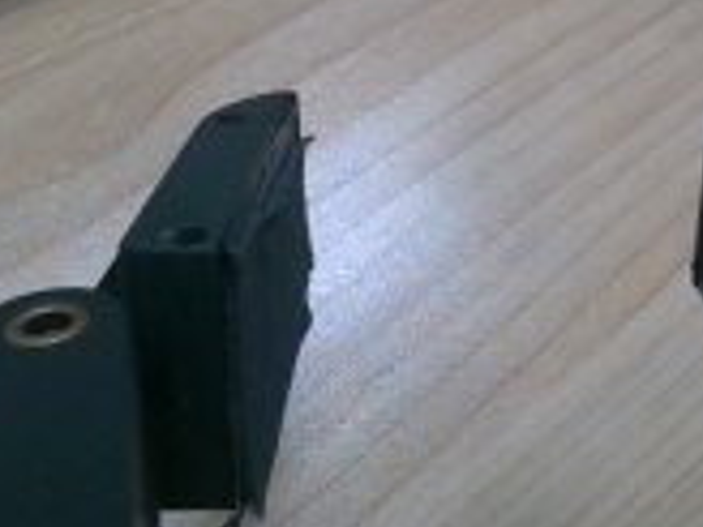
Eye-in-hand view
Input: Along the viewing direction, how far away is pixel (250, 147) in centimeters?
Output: 9.5
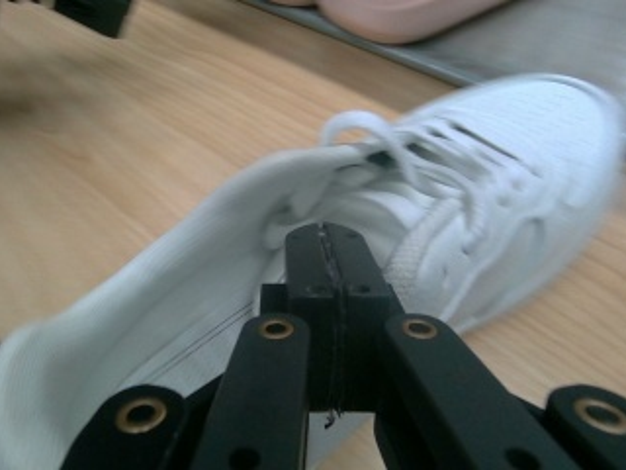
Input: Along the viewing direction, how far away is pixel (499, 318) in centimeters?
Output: 20.1
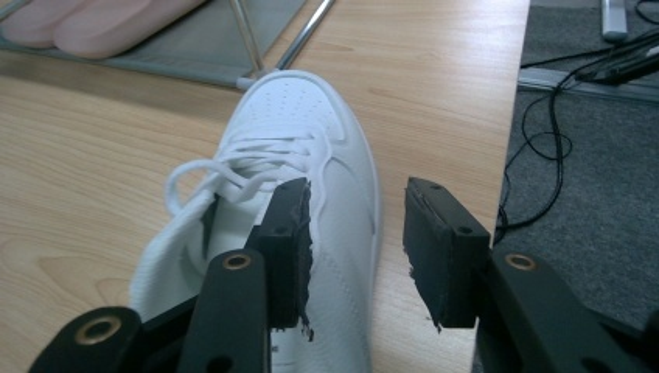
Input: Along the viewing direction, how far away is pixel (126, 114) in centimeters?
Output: 32.6
